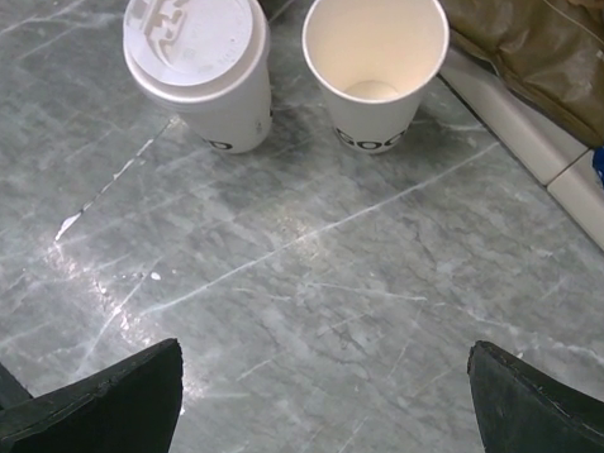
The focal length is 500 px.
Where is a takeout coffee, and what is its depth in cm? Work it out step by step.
Pixel: (195, 65)
Opposite edges: (129, 71), (267, 71)
Size in pixels = 267 - 129 = 138 px
Real size ≈ 8.3 cm
Distance = focal length * real size / size in pixels = 500 * 8.3 / 138 = 30.1 cm
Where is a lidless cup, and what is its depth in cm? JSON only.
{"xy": [372, 65], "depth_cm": 38.5}
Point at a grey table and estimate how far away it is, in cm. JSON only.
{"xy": [309, 305], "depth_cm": 39.1}
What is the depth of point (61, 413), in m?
0.089
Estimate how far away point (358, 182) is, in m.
0.403
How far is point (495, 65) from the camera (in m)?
0.364
